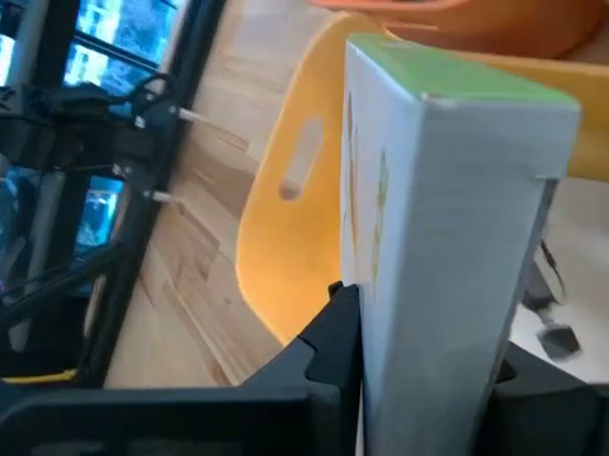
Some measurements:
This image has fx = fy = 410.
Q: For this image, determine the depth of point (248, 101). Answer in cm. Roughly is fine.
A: About 41 centimeters.
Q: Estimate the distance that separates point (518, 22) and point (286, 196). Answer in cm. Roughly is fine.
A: About 13 centimeters.
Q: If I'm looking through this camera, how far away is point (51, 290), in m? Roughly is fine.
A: About 0.52 meters.
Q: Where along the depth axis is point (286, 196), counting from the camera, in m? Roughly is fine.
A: About 0.22 meters.
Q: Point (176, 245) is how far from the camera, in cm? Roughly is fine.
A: About 48 centimeters.
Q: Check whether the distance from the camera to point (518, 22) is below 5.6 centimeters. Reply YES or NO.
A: NO.
